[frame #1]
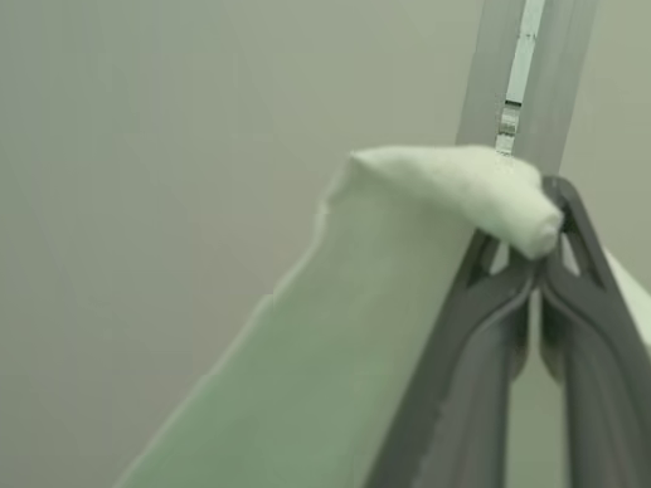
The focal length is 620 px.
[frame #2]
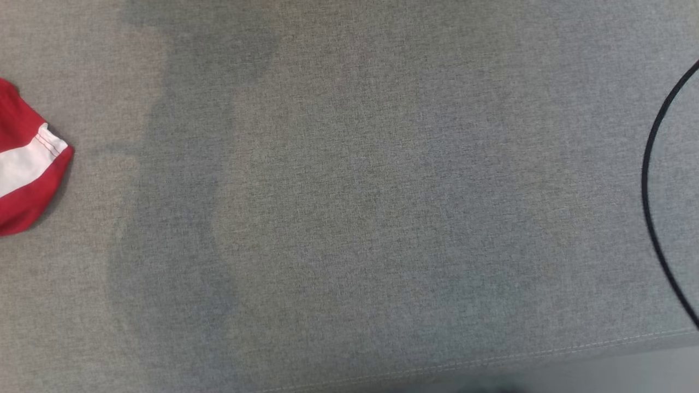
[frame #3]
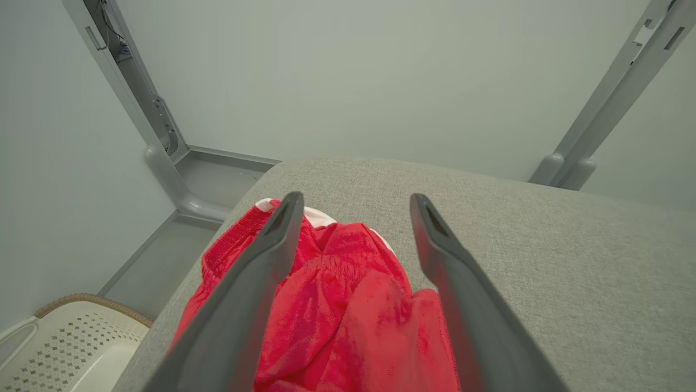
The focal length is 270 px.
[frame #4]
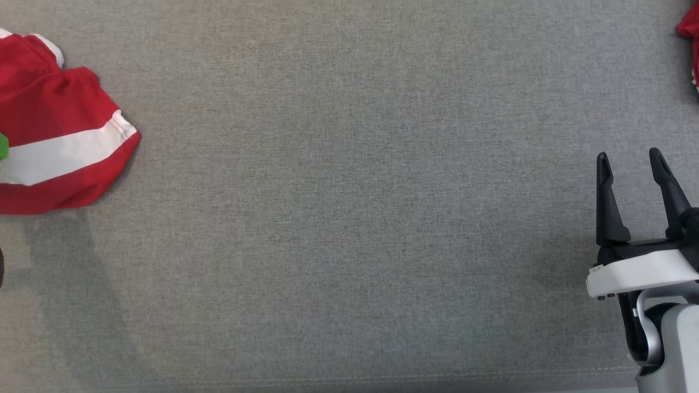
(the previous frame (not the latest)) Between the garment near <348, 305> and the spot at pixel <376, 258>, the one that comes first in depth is the garment near <348, 305>.
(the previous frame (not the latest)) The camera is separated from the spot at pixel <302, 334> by 12.3 centimeters.
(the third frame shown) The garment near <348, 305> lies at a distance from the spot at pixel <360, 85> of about 49.1 centimeters.
